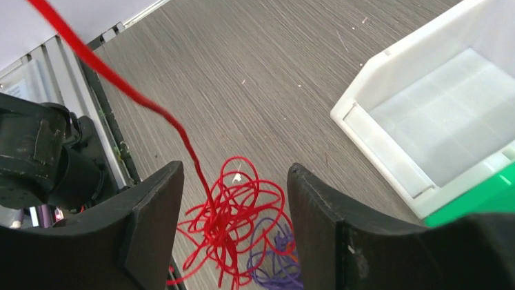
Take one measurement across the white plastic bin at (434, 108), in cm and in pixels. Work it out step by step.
Physical size ≈ 12.5 cm
Edges: (418, 29), (504, 166)
Apparent size = sqrt((504 - 418)^2 + (166 - 29)^2) = 162 px
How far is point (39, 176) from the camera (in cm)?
24.5
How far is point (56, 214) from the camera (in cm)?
36.9
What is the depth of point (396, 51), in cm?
24.7
